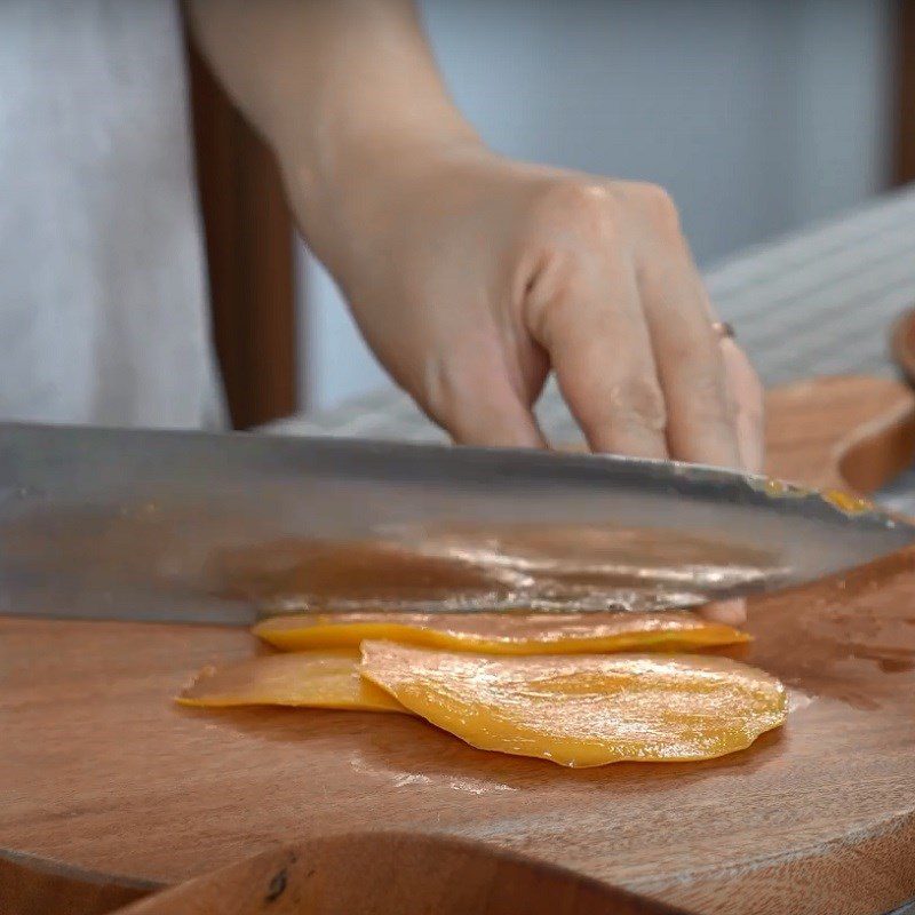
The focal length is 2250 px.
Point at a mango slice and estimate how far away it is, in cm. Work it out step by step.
Position in the image: (503, 631)
Edge pixels: (256, 628), (747, 638)
Apparent size = sqrt((747 - 256)^2 + (638 - 628)^2) = 491 px
Physical size ≈ 12.3 cm
Depth = focal length * physical size / apparent size = 2250 * 12.3 / 491 = 56.4 cm
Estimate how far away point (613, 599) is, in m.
0.58
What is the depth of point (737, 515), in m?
0.58
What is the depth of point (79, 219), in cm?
75.2
